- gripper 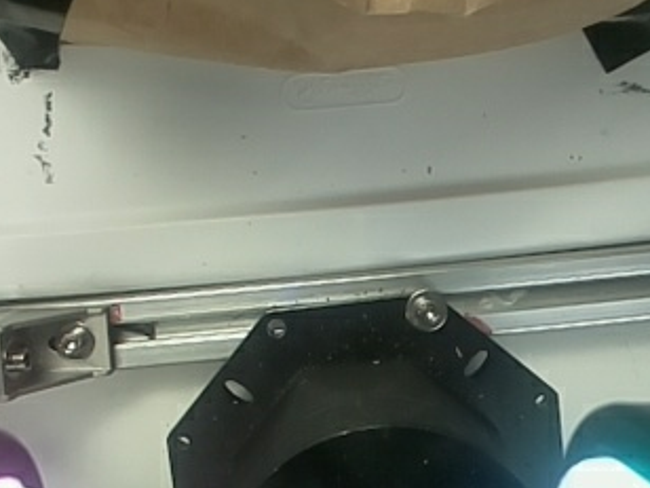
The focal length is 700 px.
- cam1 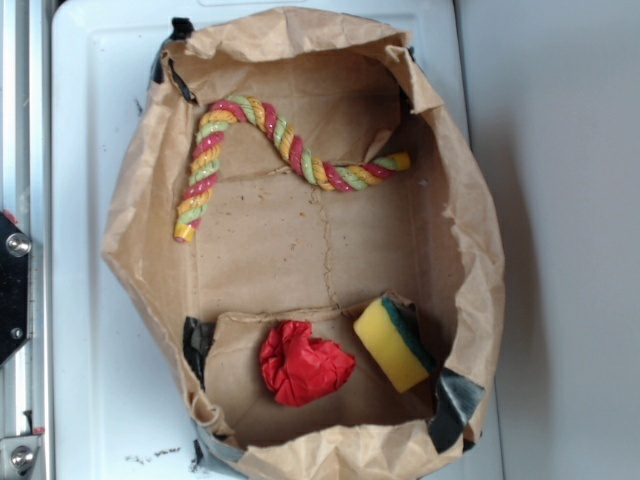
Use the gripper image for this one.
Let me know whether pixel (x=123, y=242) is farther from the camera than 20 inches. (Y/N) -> N
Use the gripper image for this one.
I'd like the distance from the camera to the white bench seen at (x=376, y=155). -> 10.8 inches
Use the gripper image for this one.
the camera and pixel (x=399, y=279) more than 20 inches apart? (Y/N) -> N
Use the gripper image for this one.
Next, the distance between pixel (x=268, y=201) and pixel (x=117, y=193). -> 2.3 inches
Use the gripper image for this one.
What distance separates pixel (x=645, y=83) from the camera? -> 11.0 inches
